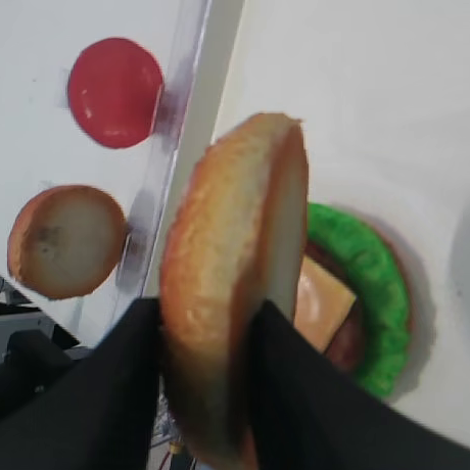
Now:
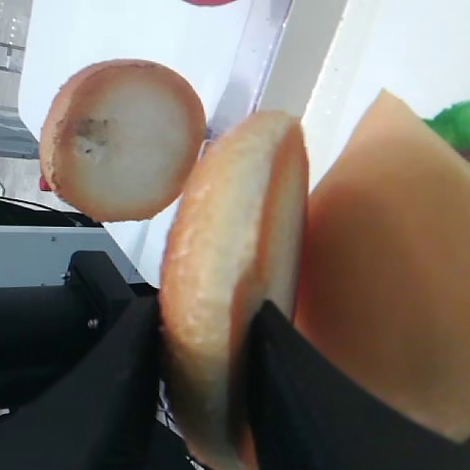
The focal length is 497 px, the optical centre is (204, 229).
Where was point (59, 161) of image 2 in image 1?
[24, 260]
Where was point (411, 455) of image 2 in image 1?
on the gripper
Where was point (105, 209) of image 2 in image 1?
[57, 290]
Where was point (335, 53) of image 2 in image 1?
hidden
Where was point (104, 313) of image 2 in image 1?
[49, 378]
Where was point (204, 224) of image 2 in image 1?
moved
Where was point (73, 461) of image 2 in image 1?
on the gripper
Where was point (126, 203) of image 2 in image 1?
[72, 285]
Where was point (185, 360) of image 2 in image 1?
moved
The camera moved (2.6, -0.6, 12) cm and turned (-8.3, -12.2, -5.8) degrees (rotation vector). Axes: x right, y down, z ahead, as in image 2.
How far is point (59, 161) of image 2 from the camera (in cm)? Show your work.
Same point in image 1: (24, 260)
Lens distortion: small
Without the rotation = (24, 260) rotated by (8.3, 12.2, 5.8) degrees = (138, 176)
Parallax in x = 138 - 59 = 79 px
Pixels from centre = 138 - 204 = -66 px
Depth = (focal length * move right - pixels from centre * move ahead) / parallax = (497 * 2.6 - (-66) * 12) / 79 = (1292.2 - (-792)) / 79 = 2084.2 / 79 = 26.4 cm
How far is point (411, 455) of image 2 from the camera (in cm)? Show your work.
Same point in image 1: it moves with the camera, so can't triangulate
Estimated depth ~ 5.8 cm
